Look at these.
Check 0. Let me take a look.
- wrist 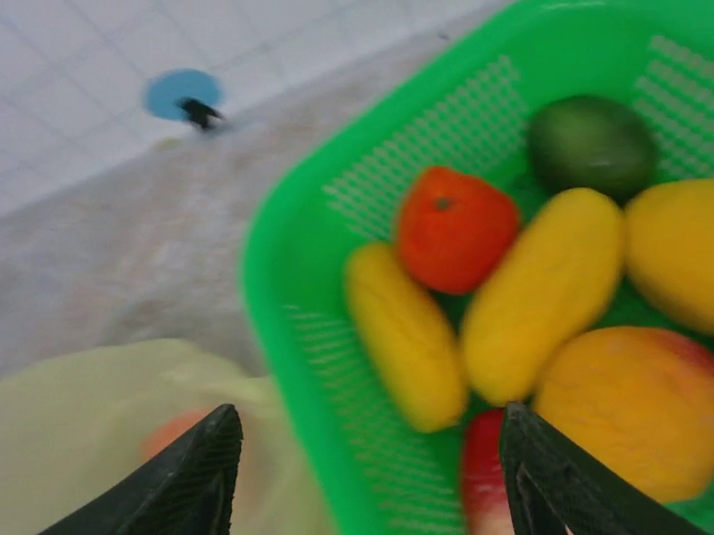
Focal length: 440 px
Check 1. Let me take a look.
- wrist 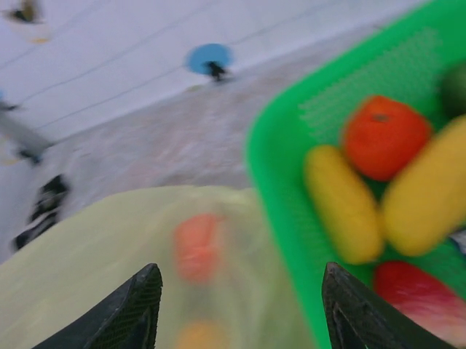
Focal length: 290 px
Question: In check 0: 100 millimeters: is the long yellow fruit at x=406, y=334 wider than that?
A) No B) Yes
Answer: A

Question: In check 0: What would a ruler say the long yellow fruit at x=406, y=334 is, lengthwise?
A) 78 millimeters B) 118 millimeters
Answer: B

